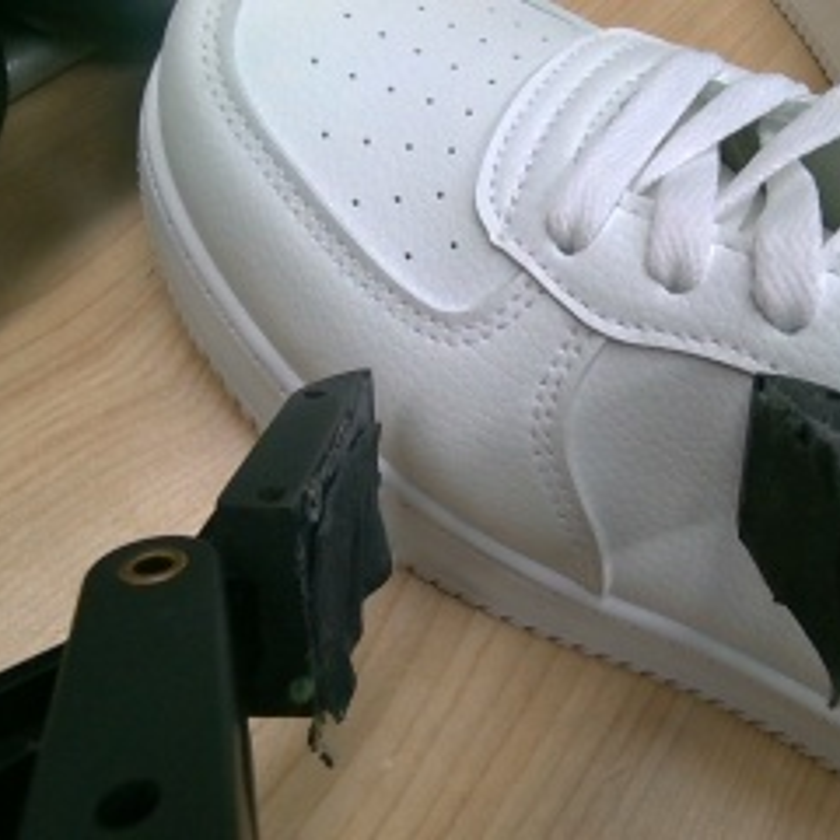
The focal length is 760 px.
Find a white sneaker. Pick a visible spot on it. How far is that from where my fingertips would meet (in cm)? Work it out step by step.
Where the fingertips would meet: pixel (554, 433), depth ≈ 11.2 cm
White sneaker: pixel (453, 215), depth ≈ 11.9 cm
Ahead = object depth - fingertip depth = 11.9 - 11.2 = 0.7 cm
Right of the fingertips ≈ -1.5 cm
Down from the fingertips ≈ -3.4 cm
Total distance = √(ahead² + right² + down²) = √(0.7² + (-1.5)² + (-3.4)²) = 3.8 cm
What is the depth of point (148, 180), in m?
0.142
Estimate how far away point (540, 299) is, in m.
0.114
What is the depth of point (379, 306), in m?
0.121
